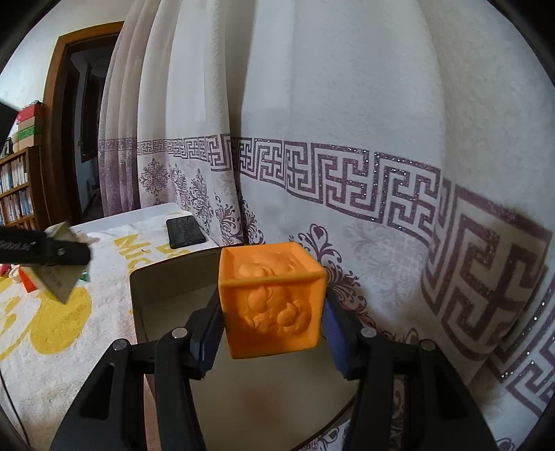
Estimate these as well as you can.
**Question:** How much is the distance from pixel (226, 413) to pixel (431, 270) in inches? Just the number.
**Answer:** 7.6

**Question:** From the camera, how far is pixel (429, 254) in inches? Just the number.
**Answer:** 4.3

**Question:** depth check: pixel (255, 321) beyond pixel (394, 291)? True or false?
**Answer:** False

